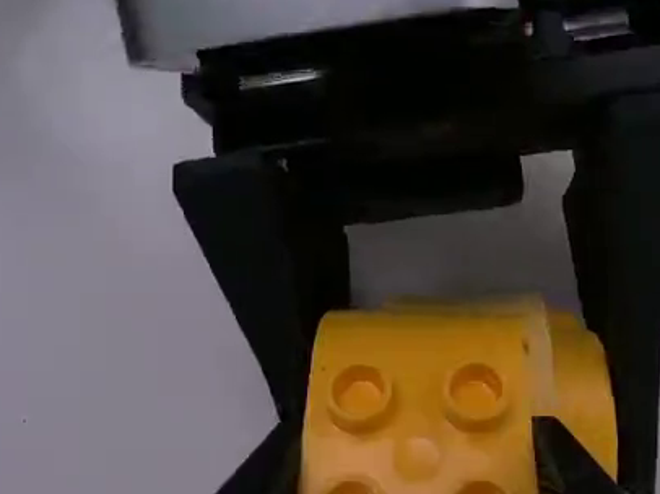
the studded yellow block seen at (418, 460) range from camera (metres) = 0.085
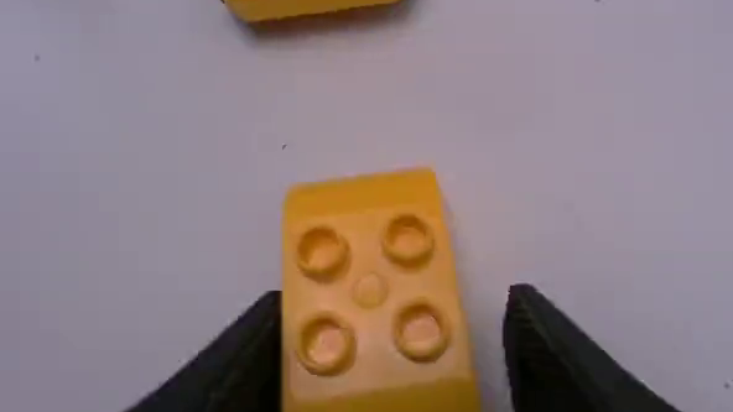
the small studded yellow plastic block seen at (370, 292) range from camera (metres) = 0.084
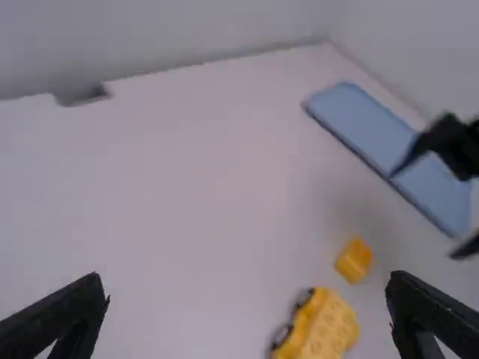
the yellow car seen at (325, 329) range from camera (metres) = 0.255
